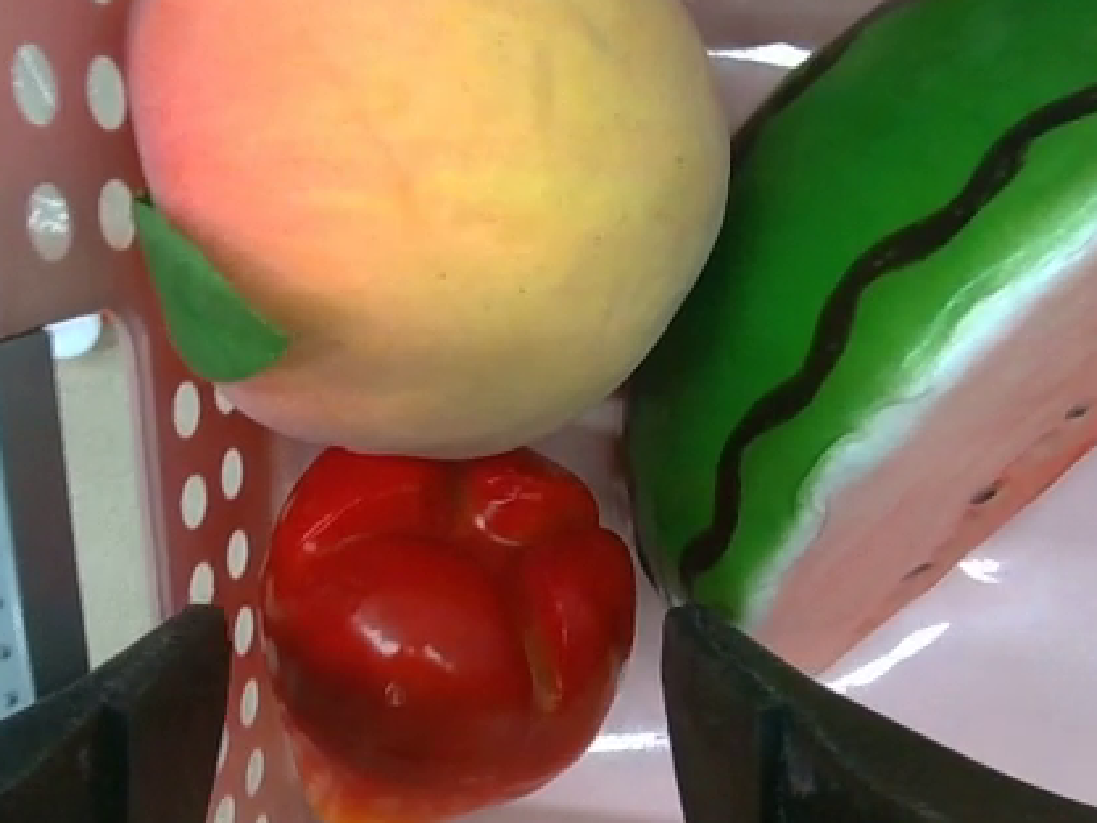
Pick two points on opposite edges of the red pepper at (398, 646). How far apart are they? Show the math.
Physical size ~ 5.5 cm
Edge pixels: (265, 646), (631, 646)
Size in the image = 631 - 265 = 366 px
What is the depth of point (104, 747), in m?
0.10
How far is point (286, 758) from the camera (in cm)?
20.8
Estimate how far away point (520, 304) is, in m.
0.11
